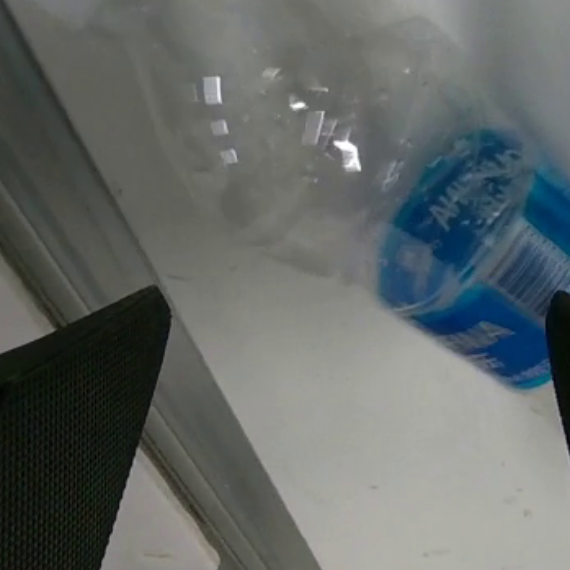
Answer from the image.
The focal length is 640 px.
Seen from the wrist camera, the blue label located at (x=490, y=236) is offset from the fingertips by 3 cm to the right.
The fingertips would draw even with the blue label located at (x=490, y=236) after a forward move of 1 cm.
